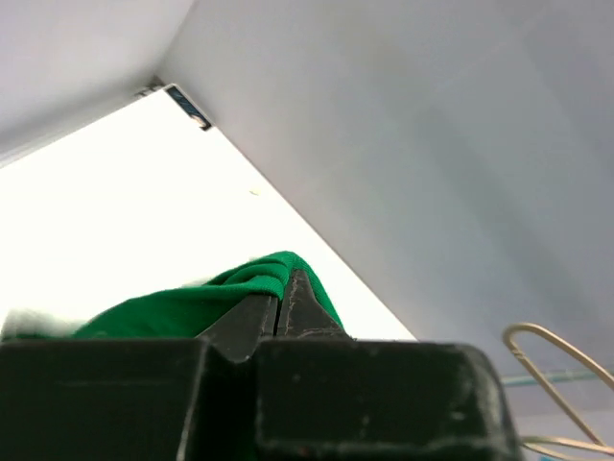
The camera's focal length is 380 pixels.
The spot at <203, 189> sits 69.7cm from the camera.
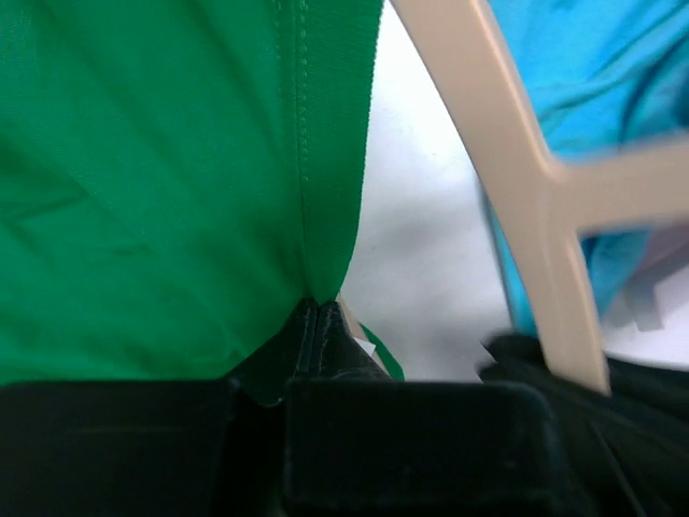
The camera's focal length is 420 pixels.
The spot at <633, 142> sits 26.3cm from the camera.
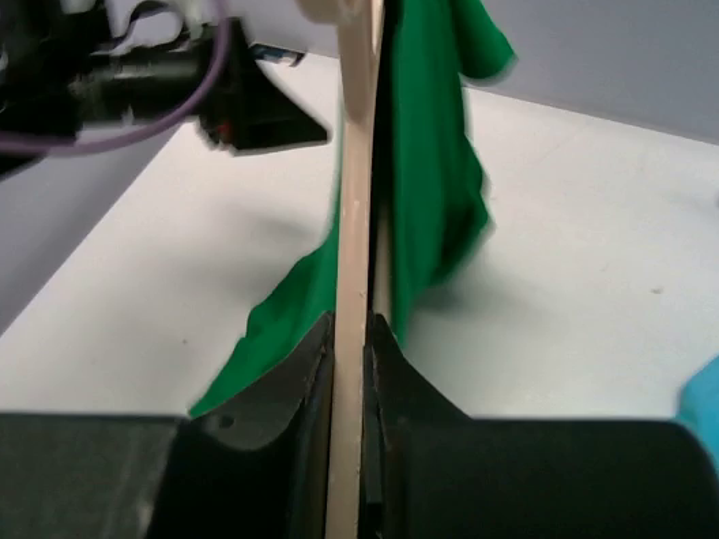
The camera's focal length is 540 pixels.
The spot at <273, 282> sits 65.6cm from the camera.
